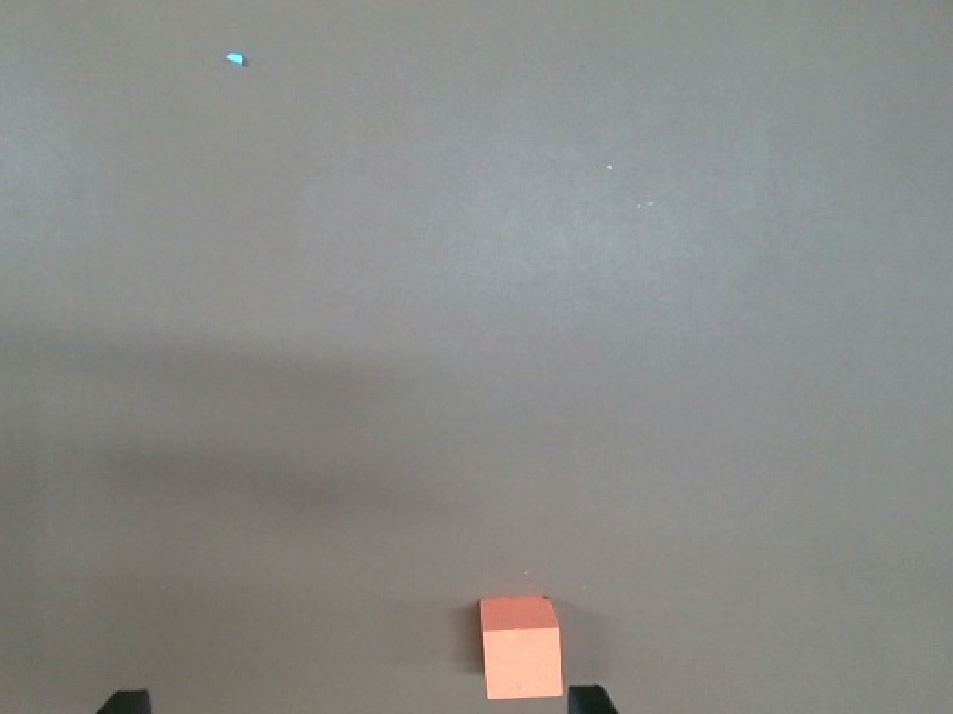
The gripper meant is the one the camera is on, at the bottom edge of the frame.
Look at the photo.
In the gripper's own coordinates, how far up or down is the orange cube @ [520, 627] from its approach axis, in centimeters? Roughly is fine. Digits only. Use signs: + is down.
13

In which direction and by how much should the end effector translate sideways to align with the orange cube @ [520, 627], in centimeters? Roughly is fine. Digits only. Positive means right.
10

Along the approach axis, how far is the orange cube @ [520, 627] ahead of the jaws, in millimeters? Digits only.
377

